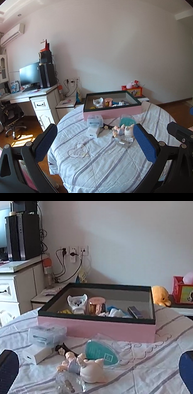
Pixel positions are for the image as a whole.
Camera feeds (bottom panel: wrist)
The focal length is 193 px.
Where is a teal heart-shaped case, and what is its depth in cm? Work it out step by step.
Pixel: (101, 351)
Opposite edges: (84, 347), (118, 358)
Size in the image = √((118 - 84)² + (358 - 347)²) = 36 px
Actual size ≈ 6.6 cm
Distance from the camera = focal length × actual size / size in the image = 193 × 6.6 / 36 = 35.4 cm
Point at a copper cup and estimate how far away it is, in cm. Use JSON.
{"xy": [96, 305], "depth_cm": 49.4}
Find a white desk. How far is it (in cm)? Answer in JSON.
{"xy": [8, 272], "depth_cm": 120.7}
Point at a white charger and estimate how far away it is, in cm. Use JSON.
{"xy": [37, 354], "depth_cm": 35.2}
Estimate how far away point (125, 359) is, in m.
0.363
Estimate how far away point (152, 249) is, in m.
1.472
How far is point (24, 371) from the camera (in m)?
0.325
